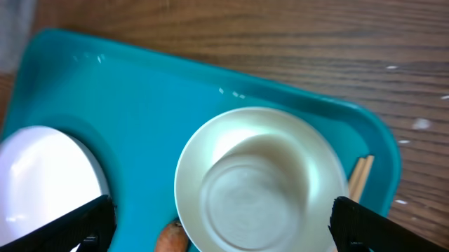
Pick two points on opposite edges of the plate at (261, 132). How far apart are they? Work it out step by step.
Actual size: about 11.7 cm
Edge pixels: (175, 179), (344, 179)
Size in pixels = 344 - 175 = 169 px
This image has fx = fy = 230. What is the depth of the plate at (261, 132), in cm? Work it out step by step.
Distance from the camera = focal length * actual size / size in pixels = 230 * 11.7 / 169 = 15.9 cm
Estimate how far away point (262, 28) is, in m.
0.209
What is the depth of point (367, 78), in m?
0.181
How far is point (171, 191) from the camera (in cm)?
22.9
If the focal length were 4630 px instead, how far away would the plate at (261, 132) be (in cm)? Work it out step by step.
Distance from the camera = focal length * actual size / size in pixels = 4630 * 11.7 / 169 = 320.5 cm
